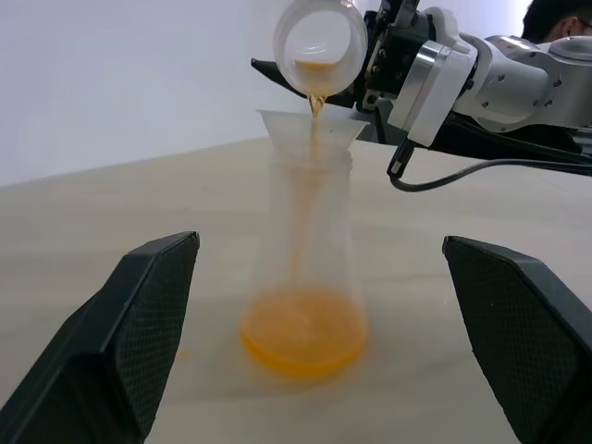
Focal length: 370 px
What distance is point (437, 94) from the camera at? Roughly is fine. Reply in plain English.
Point (437, 94) sits about 21 cm away.
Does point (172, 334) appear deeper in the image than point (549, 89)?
no
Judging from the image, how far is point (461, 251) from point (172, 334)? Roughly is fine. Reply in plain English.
My estimate is 7 cm.
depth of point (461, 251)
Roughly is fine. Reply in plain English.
9 cm or so.
